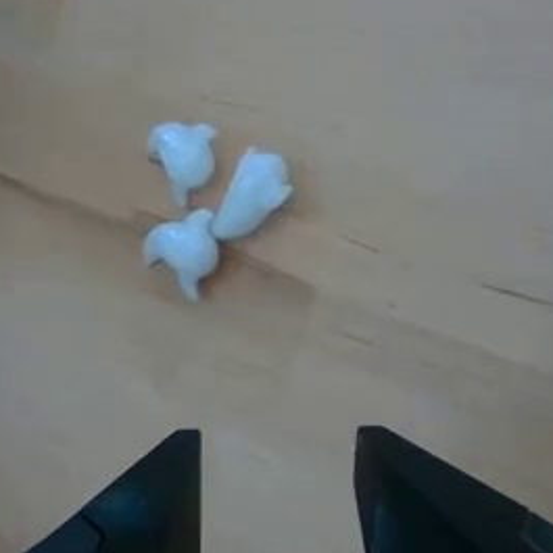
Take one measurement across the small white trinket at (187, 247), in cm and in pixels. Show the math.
Real size ≈ 1.9 cm
Edges: (173, 267), (212, 216)
Size in pixels = √((212 - 173)² + (267 - 216)²) = 64 px
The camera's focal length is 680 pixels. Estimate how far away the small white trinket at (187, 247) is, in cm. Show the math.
Depth = focal length · real size / size in pixels = 680 · 1.9 / 64 = 20.2 cm
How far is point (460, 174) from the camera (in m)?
0.160
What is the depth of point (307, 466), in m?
0.178
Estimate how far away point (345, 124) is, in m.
0.178
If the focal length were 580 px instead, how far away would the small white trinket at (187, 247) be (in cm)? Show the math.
Depth = focal length · real size / size in pixels = 580 · 1.9 / 64 = 17.2 cm
